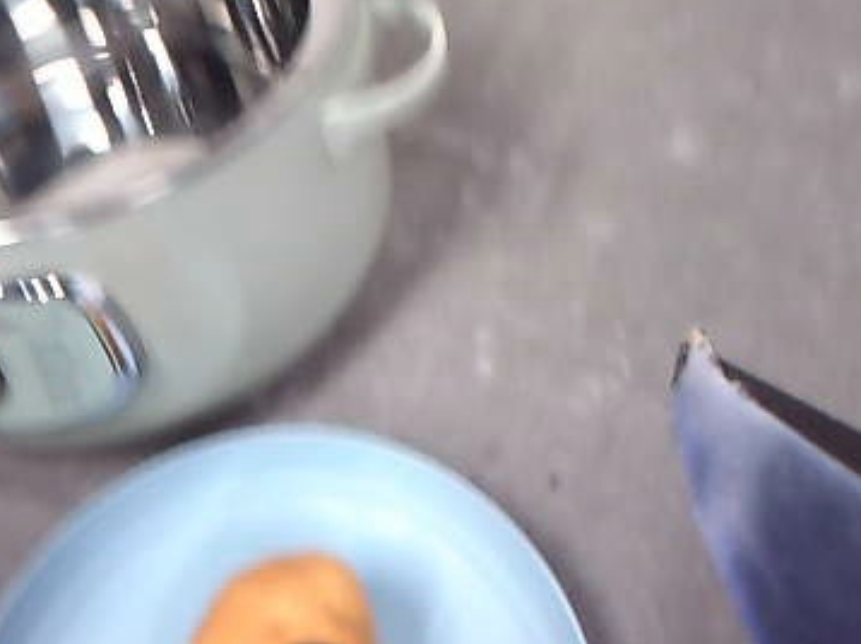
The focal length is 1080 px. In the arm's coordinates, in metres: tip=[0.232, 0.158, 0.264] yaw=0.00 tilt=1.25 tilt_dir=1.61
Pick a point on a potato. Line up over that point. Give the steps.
Potato: at (268, 635)
Spot straight below the gripper: below the image
Gap right in the image ~ -0.030 m
Gap up in the image ~ 0.065 m
Image right, in the arm's axes = (cos(yaw), sin(yaw)) = (cos(0.00), sin(0.00)) = (1.000, 0.000)
Image up, in the arm's axes = (-sin(yaw), cos(yaw)) = (0.000, 1.000)
Move = gap right * image right + gap up * image up = -0.030 * (1.000, 0.000) + 0.065 * (0.000, 1.000) = (-0.030, 0.065) m
Target = tip + move = (0.232, 0.158) + (-0.030, 0.065) = (0.202, 0.223) m
Distance to move = sqrt((-0.030)**2 + 0.065**2) = 0.072 m
Lined up before the move (within 0.02 m)? 0.072 >= 0.02, so no
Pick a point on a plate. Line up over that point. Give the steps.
Plate: at (472, 553)
Spot straight below the gripper: below the image
Gap right in the image ~ 0.034 m
Gap up in the image ~ 0.112 m
Image right, in the arm's axes = (cos(yaw), sin(yaw)) = (cos(0.00), sin(0.00)) = (1.000, 0.000)
Image up, in the arm's axes = (-sin(yaw), cos(yaw)) = (0.000, 1.000)
Move = gap right * image right + gap up * image up = 0.034 * (1.000, 0.000) + 0.112 * (0.000, 1.000) = (0.034, 0.112) m
Target = tip + move = (0.232, 0.158) + (0.034, 0.112) = (0.266, 0.270) m
Distance to move = sqrt(0.034**2 + 0.112**2) = 0.117 m
Lined up before the move (within 0.02 m)? 0.117 >= 0.02, so no
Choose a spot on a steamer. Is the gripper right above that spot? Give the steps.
Steamer: at (114, 241)
Spot straight below the gripper: below the image
Gap right in the image ~ -0.073 m
Gap up in the image ~ 0.161 m
Image right, in the arm's axes = (cos(yaw), sin(yaw)) = (cos(0.00), sin(0.00)) = (1.000, 0.000)
Image up, in the arm's axes = (-sin(yaw), cos(yaw)) = (0.000, 1.000)
Move = gap right * image right + gap up * image up = -0.073 * (1.000, 0.000) + 0.161 * (0.000, 1.000) = (-0.073, 0.161) m
Target = tip + move = (0.232, 0.158) + (-0.073, 0.161) = (0.159, 0.319) m
Distance to move = sqrt((-0.073)**2 + 0.161**2) = 0.177 m
Lined up (within 0.02 m)? 0.177 >= 0.02, so no
